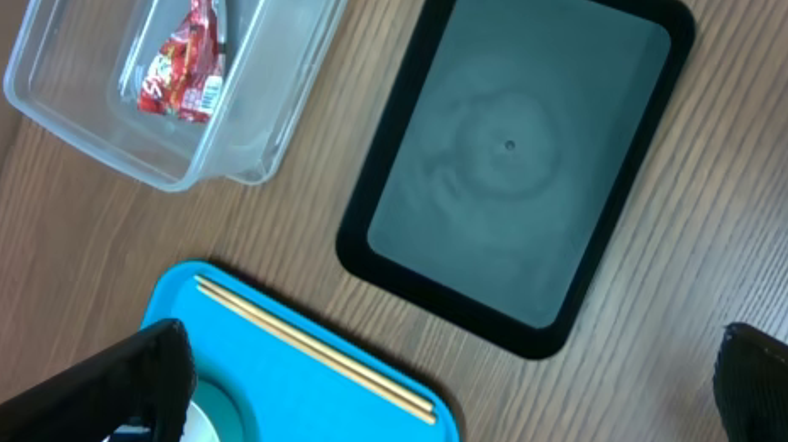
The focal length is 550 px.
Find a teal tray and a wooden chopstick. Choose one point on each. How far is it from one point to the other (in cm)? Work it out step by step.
Teal tray: pixel (310, 414), depth: about 47.1 cm
Wooden chopstick: pixel (322, 353), depth: about 46.2 cm
Difference in the image plane: about 5.7 cm
Depth difference = 47.1 - 46.2 = 0.9 cm
Straight-line distance = sqrt(difference in the image plane^2 + depth difference^2) = sqrt(5.7^2 + 0.9^2) = 5.8 cm
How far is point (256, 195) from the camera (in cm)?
48.4
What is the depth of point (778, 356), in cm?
7.8
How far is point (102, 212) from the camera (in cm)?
52.4
